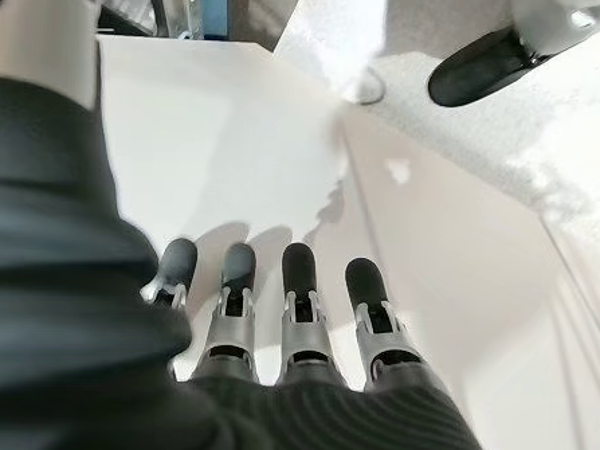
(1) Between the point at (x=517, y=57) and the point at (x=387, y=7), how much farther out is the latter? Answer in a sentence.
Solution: The front-to-back separation from the point at (x=517, y=57) back to the point at (x=387, y=7) is 0.085 metres.
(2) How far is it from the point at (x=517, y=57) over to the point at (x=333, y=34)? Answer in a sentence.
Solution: Between the point at (x=517, y=57) and the point at (x=333, y=34), the distance is 0.262 metres.
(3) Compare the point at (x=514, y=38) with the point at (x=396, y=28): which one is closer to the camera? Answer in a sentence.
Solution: Between the point at (x=514, y=38) and the point at (x=396, y=28), the one closer to the camera is the point at (x=514, y=38).
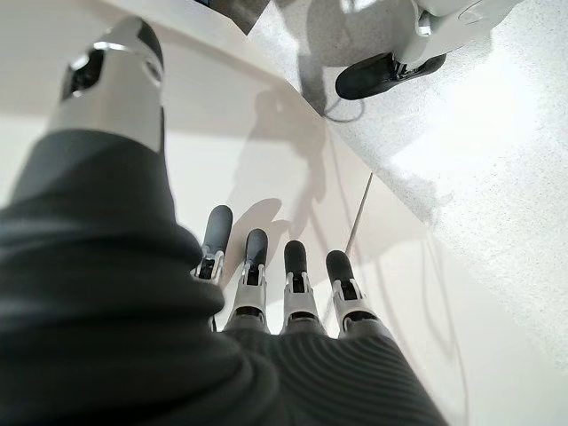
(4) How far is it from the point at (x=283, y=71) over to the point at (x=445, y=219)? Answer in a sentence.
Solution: Between the point at (x=283, y=71) and the point at (x=445, y=219), the distance is 0.502 metres.
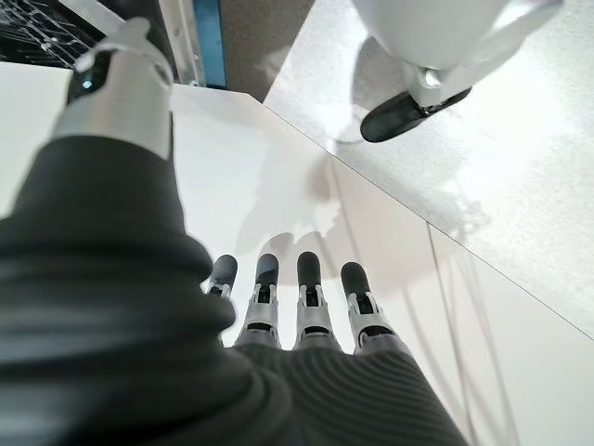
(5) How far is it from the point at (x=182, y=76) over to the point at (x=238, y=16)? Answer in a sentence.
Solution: Between the point at (x=182, y=76) and the point at (x=238, y=16), the distance is 0.346 metres.
